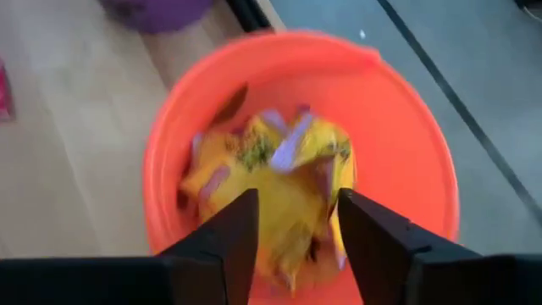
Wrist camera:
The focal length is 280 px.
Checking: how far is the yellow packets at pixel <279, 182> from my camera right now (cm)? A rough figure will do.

13 centimetres

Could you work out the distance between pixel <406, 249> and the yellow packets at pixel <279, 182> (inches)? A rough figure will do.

3 inches

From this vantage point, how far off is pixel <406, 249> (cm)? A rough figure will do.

6 centimetres

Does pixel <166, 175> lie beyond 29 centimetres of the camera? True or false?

False

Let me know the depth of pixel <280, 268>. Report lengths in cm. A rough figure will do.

13 centimetres

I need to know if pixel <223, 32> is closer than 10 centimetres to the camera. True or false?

False

